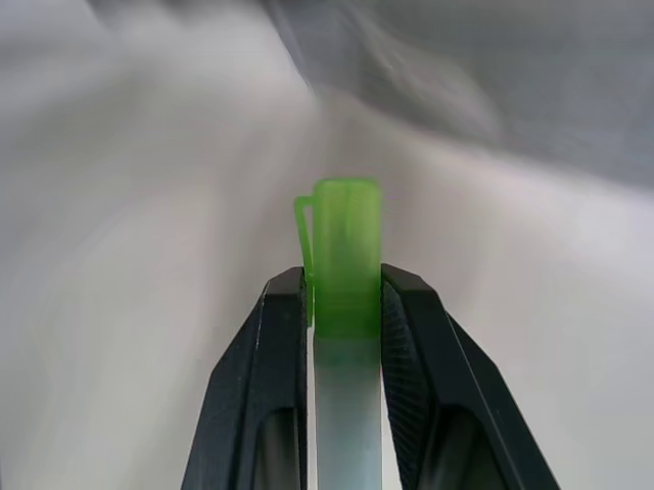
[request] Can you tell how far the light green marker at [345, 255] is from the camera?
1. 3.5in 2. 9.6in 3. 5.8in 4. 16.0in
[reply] 1
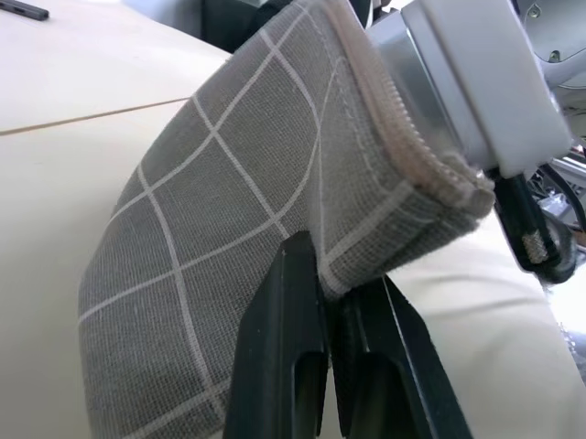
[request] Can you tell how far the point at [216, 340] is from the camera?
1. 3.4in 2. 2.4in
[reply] 1
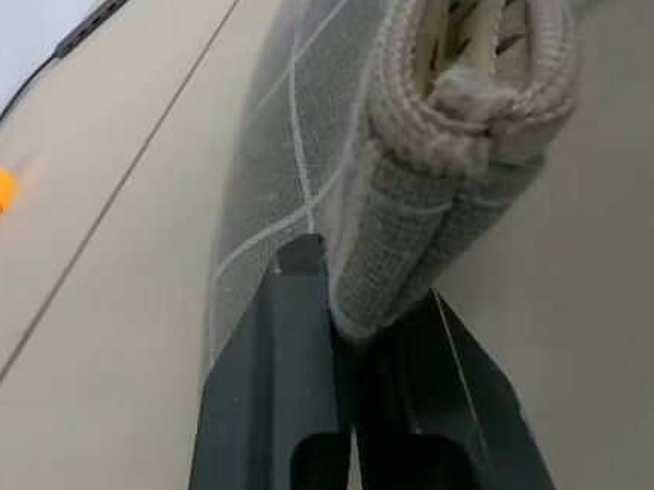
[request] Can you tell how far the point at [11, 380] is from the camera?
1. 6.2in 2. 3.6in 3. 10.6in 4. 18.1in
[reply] 3
